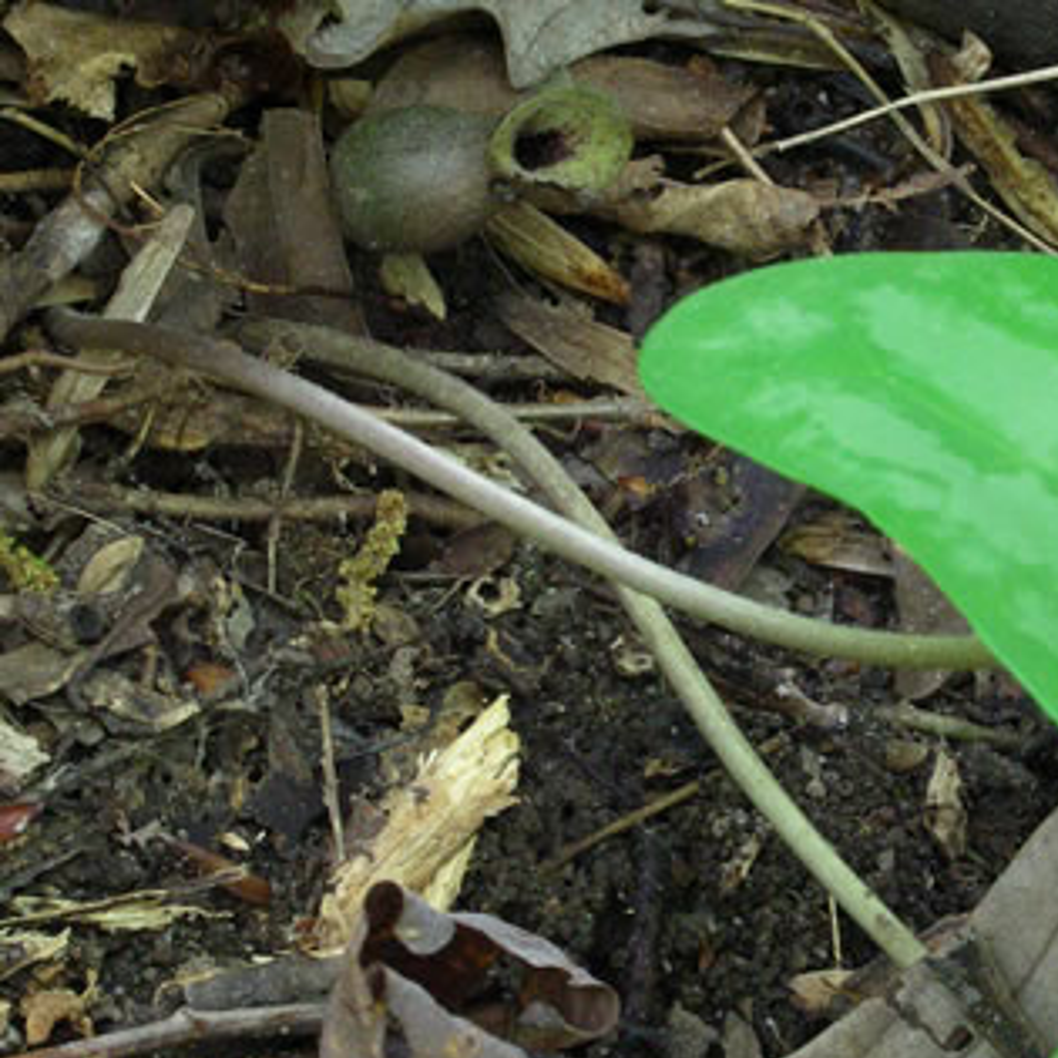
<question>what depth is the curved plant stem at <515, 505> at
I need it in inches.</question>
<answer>9.9 in</answer>
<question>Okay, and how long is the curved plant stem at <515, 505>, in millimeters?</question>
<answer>85 mm</answer>
